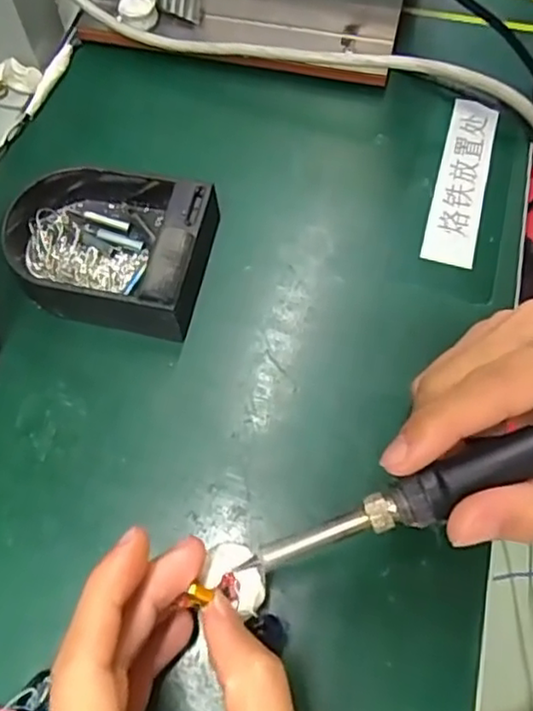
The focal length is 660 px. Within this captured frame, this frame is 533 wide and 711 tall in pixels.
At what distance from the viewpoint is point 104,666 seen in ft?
0.640

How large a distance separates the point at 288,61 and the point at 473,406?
0.796 ft

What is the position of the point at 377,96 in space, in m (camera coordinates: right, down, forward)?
(0.067, -0.158, 0.389)

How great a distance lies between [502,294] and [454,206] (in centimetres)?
5.6

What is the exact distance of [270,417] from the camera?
308mm

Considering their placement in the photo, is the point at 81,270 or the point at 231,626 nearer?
the point at 231,626

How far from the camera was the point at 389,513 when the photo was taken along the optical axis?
24.4 centimetres

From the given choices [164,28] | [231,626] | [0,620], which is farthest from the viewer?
[164,28]

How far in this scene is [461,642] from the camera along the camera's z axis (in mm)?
274

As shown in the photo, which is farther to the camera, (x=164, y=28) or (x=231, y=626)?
(x=164, y=28)

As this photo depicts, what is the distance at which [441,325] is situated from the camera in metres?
0.326

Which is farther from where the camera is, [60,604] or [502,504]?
[60,604]

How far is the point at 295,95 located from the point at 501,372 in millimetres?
243

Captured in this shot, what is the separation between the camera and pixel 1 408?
12.17 inches

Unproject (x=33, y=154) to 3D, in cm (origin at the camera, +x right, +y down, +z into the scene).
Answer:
(-13.8, -11.9, 36.9)

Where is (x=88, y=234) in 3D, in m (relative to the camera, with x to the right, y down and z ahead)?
(-0.095, -0.064, 0.337)

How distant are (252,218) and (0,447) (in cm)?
17.0

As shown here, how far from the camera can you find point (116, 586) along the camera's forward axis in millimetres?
209

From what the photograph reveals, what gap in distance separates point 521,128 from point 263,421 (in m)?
0.225

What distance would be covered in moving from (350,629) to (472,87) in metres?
0.283

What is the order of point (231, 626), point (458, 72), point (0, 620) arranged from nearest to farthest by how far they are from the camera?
point (231, 626) < point (0, 620) < point (458, 72)

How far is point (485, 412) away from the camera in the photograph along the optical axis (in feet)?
0.776

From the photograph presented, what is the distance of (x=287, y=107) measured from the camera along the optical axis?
0.408 meters
